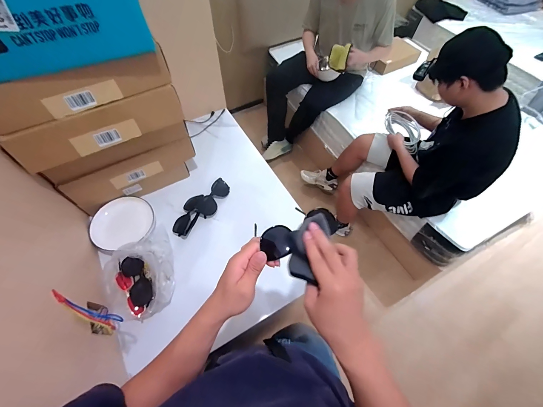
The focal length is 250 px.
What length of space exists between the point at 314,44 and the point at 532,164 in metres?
1.516

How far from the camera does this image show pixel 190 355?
0.374m

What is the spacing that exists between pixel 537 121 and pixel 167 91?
219.0 centimetres

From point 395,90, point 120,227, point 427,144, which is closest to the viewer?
point 120,227

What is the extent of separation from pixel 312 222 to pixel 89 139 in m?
0.526

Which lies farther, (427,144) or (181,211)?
(427,144)

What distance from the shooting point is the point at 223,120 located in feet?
3.308

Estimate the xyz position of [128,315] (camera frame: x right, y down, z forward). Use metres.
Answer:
(-0.361, 0.283, 0.632)

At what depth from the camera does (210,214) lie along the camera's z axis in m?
0.778

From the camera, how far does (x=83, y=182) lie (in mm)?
654

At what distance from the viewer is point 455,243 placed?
3.899ft

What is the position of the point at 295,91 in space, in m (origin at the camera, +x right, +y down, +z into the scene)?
(0.180, -0.825, 1.839)

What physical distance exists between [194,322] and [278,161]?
5.970 ft

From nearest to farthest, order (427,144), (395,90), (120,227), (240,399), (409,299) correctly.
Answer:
(240,399), (120,227), (427,144), (409,299), (395,90)

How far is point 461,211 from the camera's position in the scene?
1248 mm

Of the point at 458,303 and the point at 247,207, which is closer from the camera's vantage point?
the point at 247,207

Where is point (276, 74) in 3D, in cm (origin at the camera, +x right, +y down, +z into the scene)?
(3.6, -96.1, 185.8)

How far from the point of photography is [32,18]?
15.38 inches

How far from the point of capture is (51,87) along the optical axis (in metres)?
0.475

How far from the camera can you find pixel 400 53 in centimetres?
186.0

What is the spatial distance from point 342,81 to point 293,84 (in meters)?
0.368

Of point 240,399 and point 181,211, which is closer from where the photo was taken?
point 240,399

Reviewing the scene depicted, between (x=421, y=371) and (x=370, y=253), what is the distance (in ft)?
2.378
